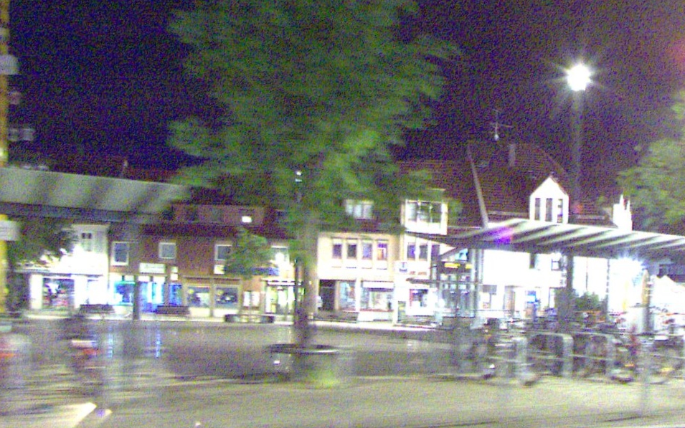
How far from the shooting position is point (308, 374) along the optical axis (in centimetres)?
1049

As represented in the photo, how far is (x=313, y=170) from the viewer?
1074 centimetres

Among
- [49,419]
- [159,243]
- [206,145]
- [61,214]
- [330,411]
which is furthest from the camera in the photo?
[159,243]

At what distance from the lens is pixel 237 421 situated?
736 centimetres

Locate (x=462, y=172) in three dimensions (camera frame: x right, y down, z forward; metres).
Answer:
(9.49, -3.09, 57.07)

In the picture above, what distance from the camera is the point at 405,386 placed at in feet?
32.9

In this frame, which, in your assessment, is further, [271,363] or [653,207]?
[653,207]

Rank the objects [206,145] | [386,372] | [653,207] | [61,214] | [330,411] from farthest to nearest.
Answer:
1. [653,207]
2. [386,372]
3. [206,145]
4. [61,214]
5. [330,411]

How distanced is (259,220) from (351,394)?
143 ft

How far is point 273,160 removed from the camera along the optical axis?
11.6 metres

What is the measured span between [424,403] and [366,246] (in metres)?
43.7

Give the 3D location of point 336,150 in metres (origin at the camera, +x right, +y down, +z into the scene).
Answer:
(-0.10, -0.87, 10.46)

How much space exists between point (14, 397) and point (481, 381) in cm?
675

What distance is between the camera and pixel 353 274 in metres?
52.1

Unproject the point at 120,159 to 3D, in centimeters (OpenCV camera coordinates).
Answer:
(-1723, -399, 5522)

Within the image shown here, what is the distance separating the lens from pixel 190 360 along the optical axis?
1281 centimetres

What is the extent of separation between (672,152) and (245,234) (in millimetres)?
29737

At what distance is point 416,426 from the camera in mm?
7423

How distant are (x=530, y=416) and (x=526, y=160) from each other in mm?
51260

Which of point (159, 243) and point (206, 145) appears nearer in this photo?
point (206, 145)

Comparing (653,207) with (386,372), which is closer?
(386,372)

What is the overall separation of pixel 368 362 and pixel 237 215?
130ft

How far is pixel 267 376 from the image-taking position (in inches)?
416
